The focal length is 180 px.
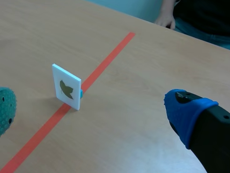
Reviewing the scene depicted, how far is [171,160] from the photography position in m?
0.335

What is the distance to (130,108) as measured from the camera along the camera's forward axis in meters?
0.400

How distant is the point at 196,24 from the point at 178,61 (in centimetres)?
41.0

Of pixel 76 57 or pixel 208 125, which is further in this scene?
pixel 76 57

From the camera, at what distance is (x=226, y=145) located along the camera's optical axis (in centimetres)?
7.5

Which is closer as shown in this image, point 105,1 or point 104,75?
point 104,75

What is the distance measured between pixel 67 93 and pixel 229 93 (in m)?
0.389

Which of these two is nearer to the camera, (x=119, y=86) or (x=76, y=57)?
(x=119, y=86)

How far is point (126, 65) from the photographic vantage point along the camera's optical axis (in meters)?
0.487

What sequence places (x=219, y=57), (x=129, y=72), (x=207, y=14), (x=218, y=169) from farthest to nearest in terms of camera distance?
1. (x=207, y=14)
2. (x=219, y=57)
3. (x=129, y=72)
4. (x=218, y=169)

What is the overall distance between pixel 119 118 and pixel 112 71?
0.444ft

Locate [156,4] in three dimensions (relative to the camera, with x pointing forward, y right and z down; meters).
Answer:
(1.081, 0.243, -0.473)

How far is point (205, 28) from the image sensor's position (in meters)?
0.809

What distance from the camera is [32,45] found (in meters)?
0.507

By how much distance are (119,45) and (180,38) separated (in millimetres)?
205

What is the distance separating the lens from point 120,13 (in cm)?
66.0

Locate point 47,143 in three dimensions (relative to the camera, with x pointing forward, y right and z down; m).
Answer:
(0.331, -0.124, 0.105)

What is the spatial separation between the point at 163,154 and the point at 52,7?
1.962 ft

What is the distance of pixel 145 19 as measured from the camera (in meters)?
1.153

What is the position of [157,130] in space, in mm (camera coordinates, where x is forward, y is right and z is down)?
(373, 86, 89)

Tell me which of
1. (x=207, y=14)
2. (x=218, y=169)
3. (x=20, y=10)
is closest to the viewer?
(x=218, y=169)

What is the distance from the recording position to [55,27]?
571 mm

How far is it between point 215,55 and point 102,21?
1.201ft
